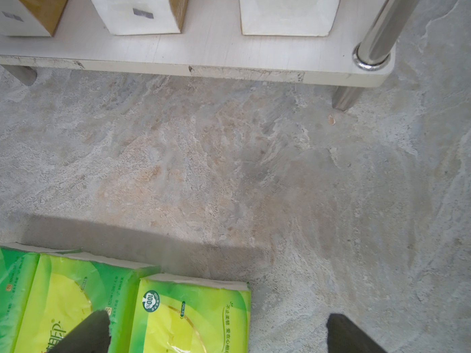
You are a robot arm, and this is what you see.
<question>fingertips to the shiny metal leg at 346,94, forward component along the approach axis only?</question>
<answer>204 millimetres from the fingertips.</answer>
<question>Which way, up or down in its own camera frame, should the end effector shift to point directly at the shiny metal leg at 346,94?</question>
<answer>Head up to aim at the shiny metal leg at 346,94.</answer>
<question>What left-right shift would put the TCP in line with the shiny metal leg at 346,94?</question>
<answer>My estimate is 140 millimetres right.</answer>
